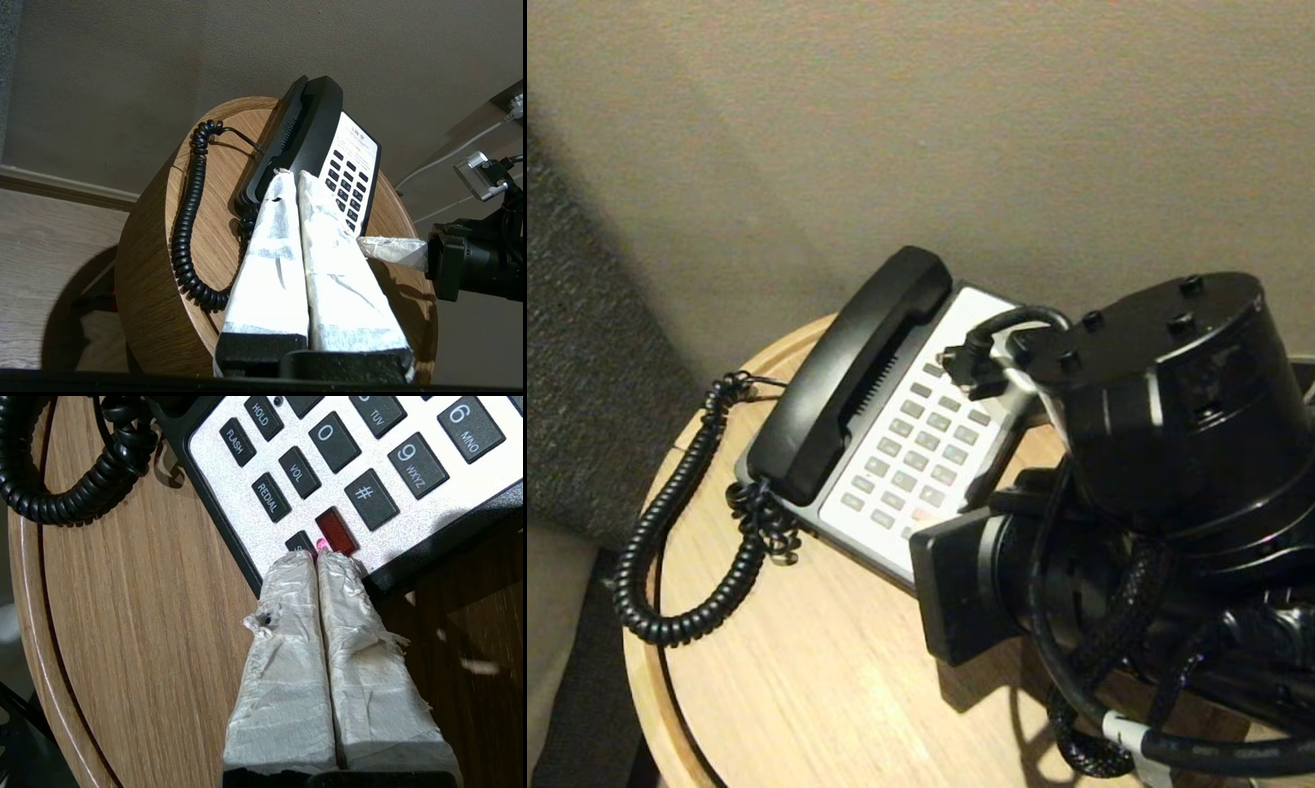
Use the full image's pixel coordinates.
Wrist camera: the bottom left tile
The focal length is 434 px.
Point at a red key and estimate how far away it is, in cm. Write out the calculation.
Position in the image: (336, 532)
Edges: (324, 512), (350, 556)
Span in the image = √((350 - 324)² + (556 - 512)²) = 51 px
Physical span ≈ 1.5 cm
Distance from the camera = focal length × physical span / span in the image = 434 × 1.5 / 51 = 12.8 cm
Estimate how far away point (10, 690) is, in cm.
46.2
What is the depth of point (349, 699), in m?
0.078
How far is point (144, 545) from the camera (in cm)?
20.3
